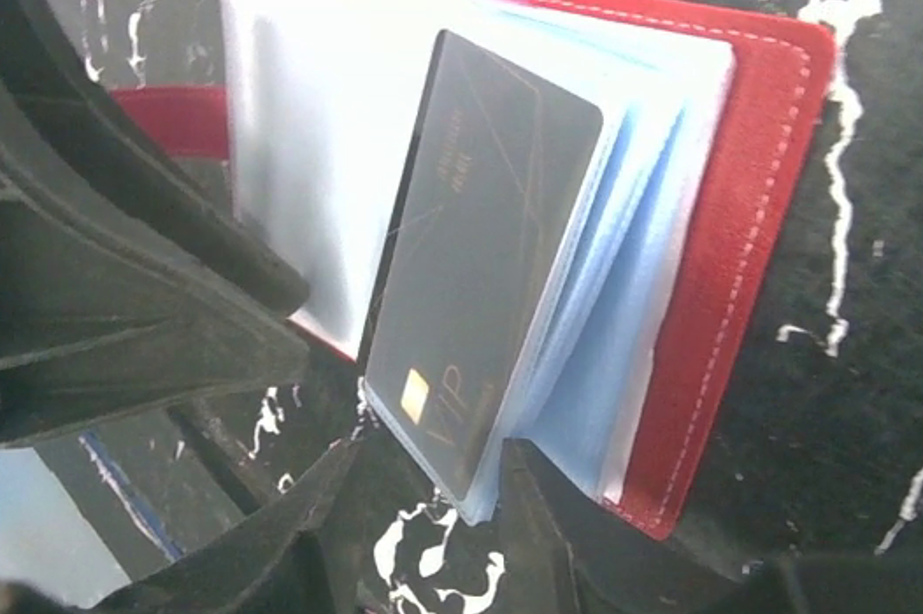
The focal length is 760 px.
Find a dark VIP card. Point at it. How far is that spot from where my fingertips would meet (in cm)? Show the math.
Where the fingertips would meet: at (432, 452), depth: about 14.9 cm
Dark VIP card: at (504, 128), depth: about 14.6 cm
Forward = object depth - fingertip depth = 14.6 - 14.9 = -0.3 cm
Right of the fingertips: about 1.4 cm
Down from the fingertips: about -6.2 cm
Total distance = sqrt(forward^2 + right^2 + down^2) = sqrt((-0.3)^2 + 1.4^2 + (-6.2)^2) = 6.4 cm
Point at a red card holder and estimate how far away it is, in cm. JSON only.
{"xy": [783, 48], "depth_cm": 12.5}
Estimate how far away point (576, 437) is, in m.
0.152
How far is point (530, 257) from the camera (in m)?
0.143
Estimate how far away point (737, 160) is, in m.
0.132
